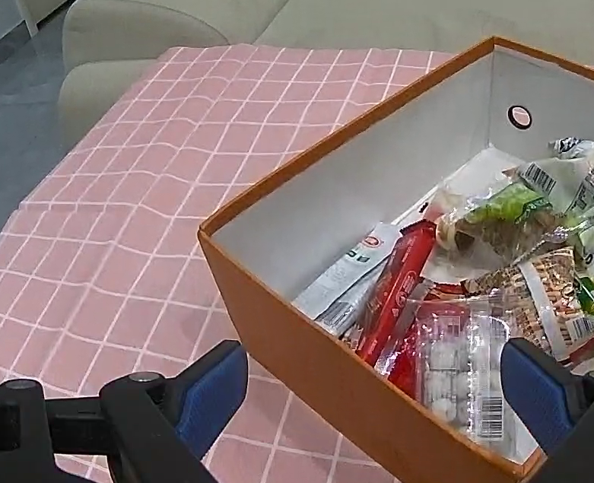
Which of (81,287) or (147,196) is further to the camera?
(147,196)

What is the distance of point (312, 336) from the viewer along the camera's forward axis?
26.2 cm

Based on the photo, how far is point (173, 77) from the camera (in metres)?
0.687

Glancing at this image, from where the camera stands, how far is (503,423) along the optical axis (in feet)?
0.947

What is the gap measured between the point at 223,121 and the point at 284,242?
0.879 feet

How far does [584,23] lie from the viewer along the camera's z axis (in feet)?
2.133

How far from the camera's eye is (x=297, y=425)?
339 millimetres

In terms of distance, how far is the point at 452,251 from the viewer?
0.395 metres

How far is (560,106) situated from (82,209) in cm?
43.8

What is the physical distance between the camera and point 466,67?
41.1 centimetres

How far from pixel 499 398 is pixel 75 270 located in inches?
13.89

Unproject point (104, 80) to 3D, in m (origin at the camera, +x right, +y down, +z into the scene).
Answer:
(-0.288, -0.231, 0.781)

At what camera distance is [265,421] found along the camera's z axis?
34.6 cm

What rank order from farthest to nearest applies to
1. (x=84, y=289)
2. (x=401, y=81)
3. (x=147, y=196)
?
(x=401, y=81) > (x=147, y=196) > (x=84, y=289)

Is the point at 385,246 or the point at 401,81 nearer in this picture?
the point at 385,246

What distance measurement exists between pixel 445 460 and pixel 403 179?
24.5cm

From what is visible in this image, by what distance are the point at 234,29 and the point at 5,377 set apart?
1.856 feet

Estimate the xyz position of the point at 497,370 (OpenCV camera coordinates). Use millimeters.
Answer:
(110, 74, 300)

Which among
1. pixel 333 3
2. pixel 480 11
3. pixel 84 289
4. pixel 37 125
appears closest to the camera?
pixel 84 289

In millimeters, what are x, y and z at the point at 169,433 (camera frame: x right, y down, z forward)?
(-20, 30, 83)

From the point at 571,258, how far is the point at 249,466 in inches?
9.47

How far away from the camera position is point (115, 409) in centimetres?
9.0

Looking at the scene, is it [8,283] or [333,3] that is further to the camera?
[333,3]
